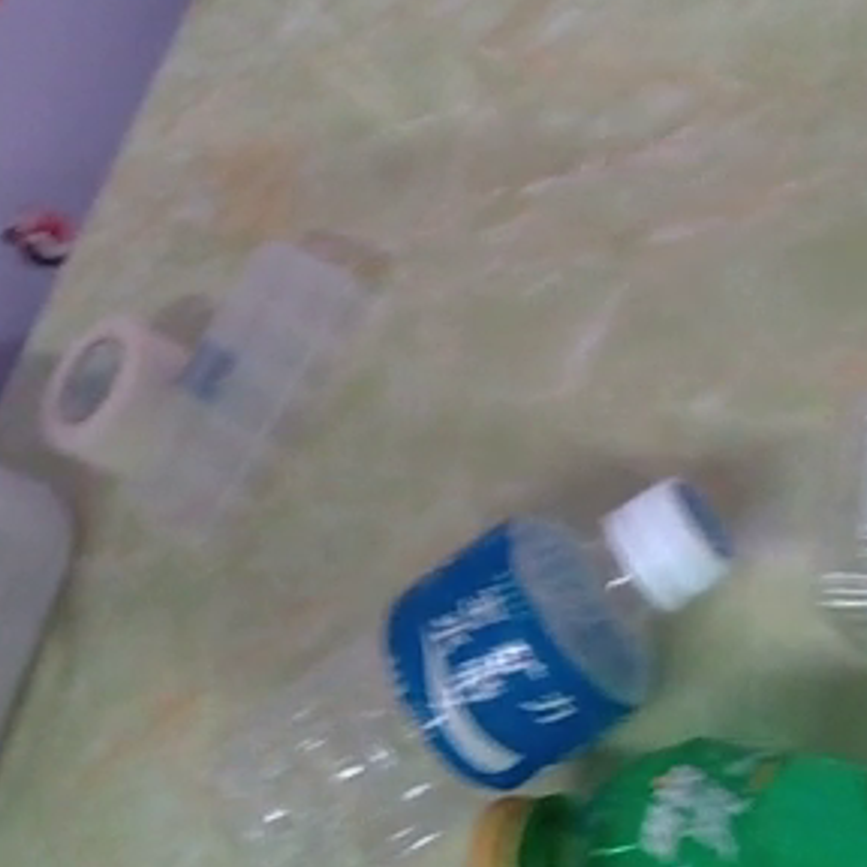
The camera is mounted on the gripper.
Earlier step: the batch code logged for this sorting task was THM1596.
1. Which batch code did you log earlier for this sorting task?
The batch code I logged was THM1596.
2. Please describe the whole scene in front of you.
A clear plastic bottle lies on its side near a green item with an orange end. Further back there is a pale roll next to a translucent, box-like object. The picture is rather blurry, and some other things are cut off at the edges.
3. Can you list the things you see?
Two bottles, a tape-like roll, clear plastic items
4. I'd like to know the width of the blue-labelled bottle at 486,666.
59 millimeters
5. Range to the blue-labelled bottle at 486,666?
297 millimeters
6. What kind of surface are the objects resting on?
A greenish, marble-patterned surface
